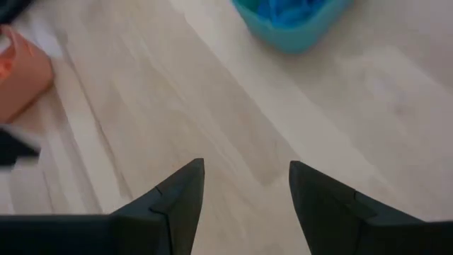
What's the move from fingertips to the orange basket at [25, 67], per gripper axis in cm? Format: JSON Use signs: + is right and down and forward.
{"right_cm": -30.9, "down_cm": -2.3, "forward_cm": 25.0}

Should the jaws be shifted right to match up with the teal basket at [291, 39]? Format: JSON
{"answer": true}

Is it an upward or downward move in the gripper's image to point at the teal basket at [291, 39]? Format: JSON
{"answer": "up"}

